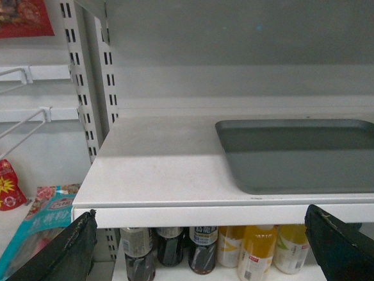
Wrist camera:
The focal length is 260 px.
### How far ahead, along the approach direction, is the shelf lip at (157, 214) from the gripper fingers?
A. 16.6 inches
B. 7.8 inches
B.

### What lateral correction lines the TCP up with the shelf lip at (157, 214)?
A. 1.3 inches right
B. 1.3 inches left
B.

